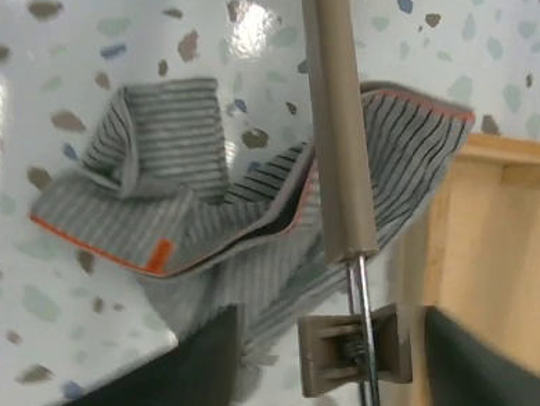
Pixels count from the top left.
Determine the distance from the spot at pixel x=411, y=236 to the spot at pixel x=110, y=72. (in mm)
Approximately 238 mm.

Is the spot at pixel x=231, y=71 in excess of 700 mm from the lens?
no

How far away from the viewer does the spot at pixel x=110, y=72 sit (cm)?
36.9 cm or so.

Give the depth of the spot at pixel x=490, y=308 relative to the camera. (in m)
That's 0.449 m.

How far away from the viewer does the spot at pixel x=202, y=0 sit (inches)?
Depth: 15.0 in.

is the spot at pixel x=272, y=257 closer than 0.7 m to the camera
yes

